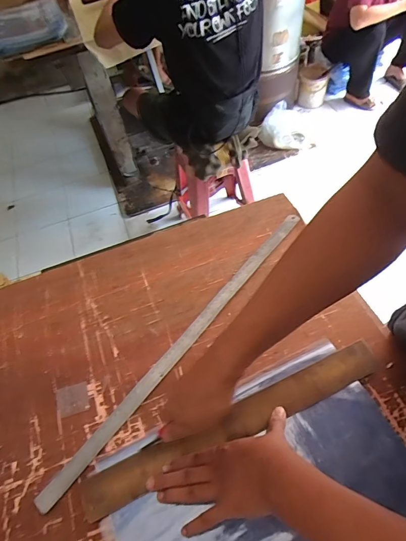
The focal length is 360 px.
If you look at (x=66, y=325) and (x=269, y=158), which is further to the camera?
(x=269, y=158)

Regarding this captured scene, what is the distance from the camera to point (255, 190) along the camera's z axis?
2.14 m

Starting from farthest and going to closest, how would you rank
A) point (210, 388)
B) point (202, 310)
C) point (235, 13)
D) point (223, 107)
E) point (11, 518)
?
point (223, 107)
point (235, 13)
point (202, 310)
point (11, 518)
point (210, 388)

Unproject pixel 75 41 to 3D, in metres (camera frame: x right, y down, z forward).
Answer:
(-0.470, -0.846, 1.329)

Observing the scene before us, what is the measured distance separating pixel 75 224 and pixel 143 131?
0.77 m

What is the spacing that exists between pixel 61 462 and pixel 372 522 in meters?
0.40

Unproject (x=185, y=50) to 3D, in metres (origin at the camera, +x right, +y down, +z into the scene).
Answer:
(-0.052, -0.659, 1.078)

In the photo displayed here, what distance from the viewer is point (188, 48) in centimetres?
107.5

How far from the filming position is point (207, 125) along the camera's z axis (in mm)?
1248

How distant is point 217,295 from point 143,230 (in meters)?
1.45

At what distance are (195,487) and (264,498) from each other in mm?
116

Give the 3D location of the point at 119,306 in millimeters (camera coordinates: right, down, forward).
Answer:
(-147, 62, 632)

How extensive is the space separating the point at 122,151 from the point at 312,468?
6.306ft

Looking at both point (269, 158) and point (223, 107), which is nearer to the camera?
point (223, 107)

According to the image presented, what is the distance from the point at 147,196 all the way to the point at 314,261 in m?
1.84

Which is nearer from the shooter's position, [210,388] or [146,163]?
[210,388]

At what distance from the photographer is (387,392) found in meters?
0.52

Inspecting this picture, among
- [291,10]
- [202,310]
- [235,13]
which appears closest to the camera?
[202,310]

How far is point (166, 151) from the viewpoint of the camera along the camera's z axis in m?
2.23

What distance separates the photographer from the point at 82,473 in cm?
48.4

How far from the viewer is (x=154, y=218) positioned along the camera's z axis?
2.00 metres

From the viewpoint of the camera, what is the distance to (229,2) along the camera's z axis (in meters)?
1.04

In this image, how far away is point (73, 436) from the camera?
0.52 meters
